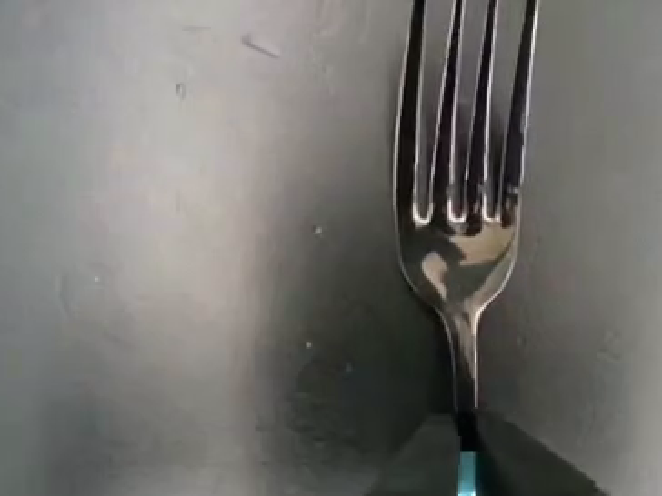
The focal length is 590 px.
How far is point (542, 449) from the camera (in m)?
0.087
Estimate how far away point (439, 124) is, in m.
0.099
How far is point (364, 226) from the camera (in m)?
0.101
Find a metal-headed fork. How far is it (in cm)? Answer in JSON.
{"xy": [459, 224], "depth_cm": 10.2}
